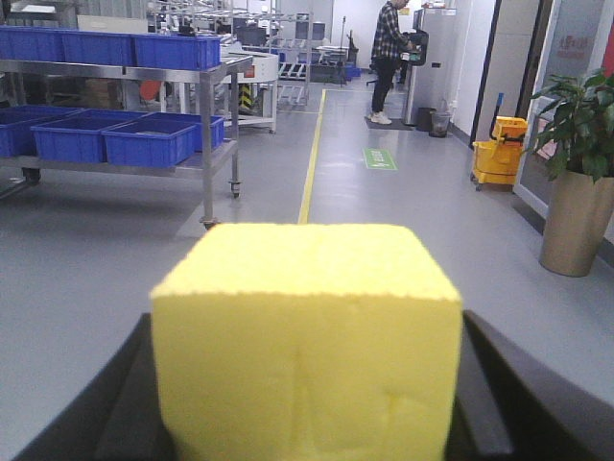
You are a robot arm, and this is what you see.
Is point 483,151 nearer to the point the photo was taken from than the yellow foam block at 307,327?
Nope
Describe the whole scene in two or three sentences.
A pale yellow object fills the lower middle of the view, with dark, blurry gripper parts on either side of it. Behind it is a wide grey floor with a yellow line running along it, a rack of blue bins on the left and a potted plant on the right. Someone in a checked shirt and dark trousers stands near some equipment at the back.
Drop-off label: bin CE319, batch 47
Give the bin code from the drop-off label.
Bin CE319
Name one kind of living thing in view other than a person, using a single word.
Plant
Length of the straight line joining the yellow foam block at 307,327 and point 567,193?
2.52 meters
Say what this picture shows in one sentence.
A yellow block is held up close to the camera in a large indoor workspace with a grey floor, metal shelving and a person standing in the background.
